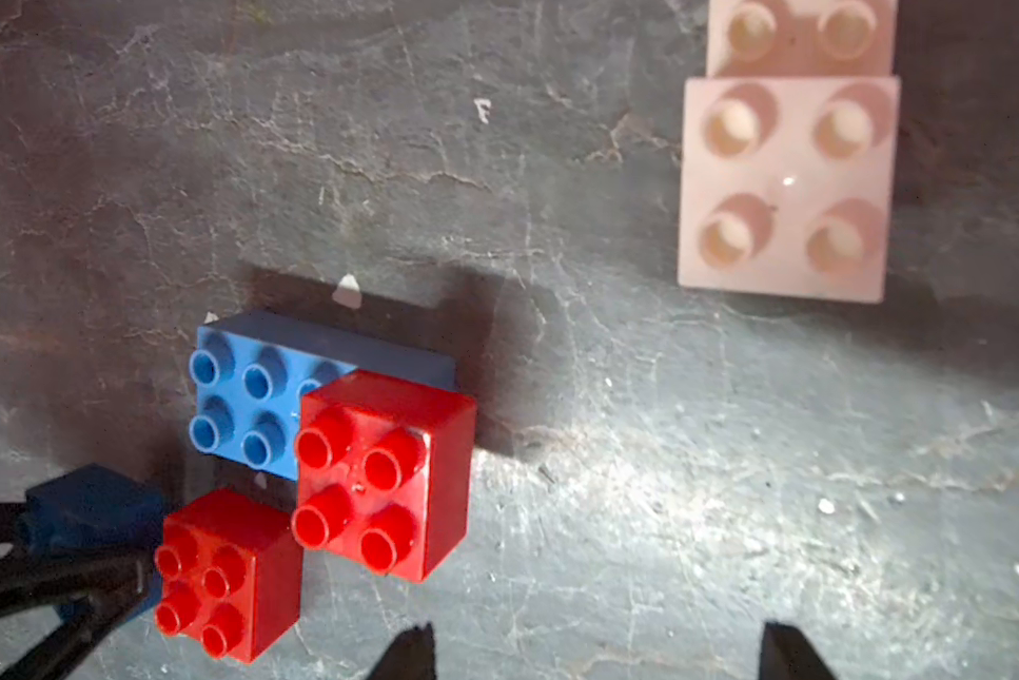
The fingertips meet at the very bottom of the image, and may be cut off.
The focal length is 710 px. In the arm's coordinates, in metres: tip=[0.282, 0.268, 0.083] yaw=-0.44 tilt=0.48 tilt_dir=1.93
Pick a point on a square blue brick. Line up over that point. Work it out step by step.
Square blue brick: at (266, 356)
Spot straight below the gripper: (702, 469)
Error right in the picture: about -0.102 m
Error up in the picture: about 0.020 m
Picture right, in the arm's axes = (cos(yaw), sin(yaw)) = (cos(-0.44), sin(-0.44)) = (0.905, -0.426)
Picture up, in the arm's axes = (-sin(yaw), cos(yaw)) = (0.426, 0.905)
Move = error right * picture right + error up * picture up = -0.102 * (0.905, -0.426) + 0.020 * (0.426, 0.905) = (-0.084, 0.062) m
New position = tip + move = (0.282, 0.268) + (-0.084, 0.062) = (0.198, 0.330) m
Distance to move = sqrt((-0.084)^2 + 0.062^2) = 0.104 m
Lined up already (within 0.02 m)? 0.104 >= 0.02, so no
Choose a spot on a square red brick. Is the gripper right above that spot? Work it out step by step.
Square red brick: at (385, 440)
Spot straight below the gripper: (702, 469)
Error right in the picture: about -0.055 m
Error up in the picture: about 0.013 m
Picture right, in the arm's axes = (cos(yaw), sin(yaw)) = (cos(-0.44), sin(-0.44)) = (0.905, -0.426)
Picture up, in the arm's axes = (-sin(yaw), cos(yaw)) = (0.426, 0.905)
Move = error right * picture right + error up * picture up = -0.055 * (0.905, -0.426) + 0.013 * (0.426, 0.905) = (-0.044, 0.035) m
New position = tip + move = (0.282, 0.268) + (-0.044, 0.035) = (0.238, 0.303) m
Distance to move = sqrt((-0.044)^2 + 0.035^2) = 0.056 m
Lined up (within 0.02 m)? 0.056 >= 0.02, so no
